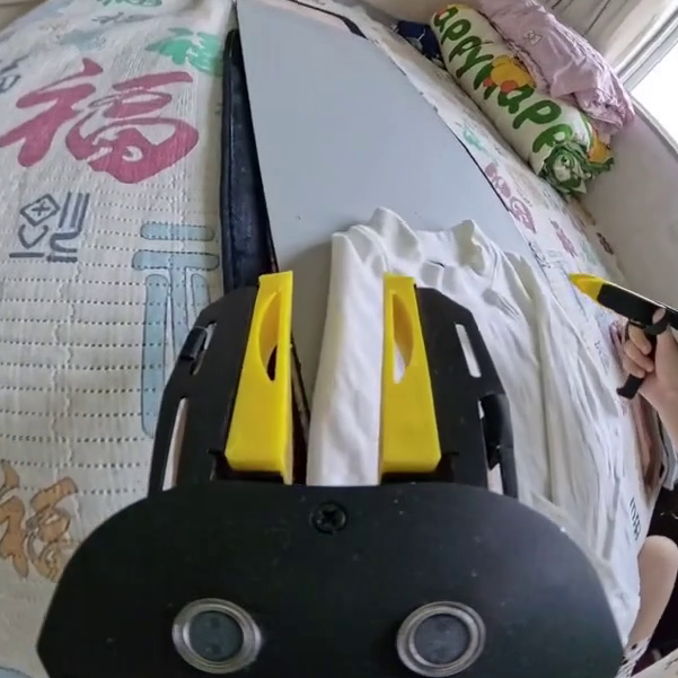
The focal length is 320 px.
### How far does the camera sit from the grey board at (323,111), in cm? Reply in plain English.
Its depth is about 43.2 cm.

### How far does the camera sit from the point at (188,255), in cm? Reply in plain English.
Its depth is about 26.2 cm.

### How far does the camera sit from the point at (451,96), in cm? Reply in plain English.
Its depth is about 102.1 cm.

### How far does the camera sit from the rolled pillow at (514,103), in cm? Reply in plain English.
Its depth is about 101.8 cm.

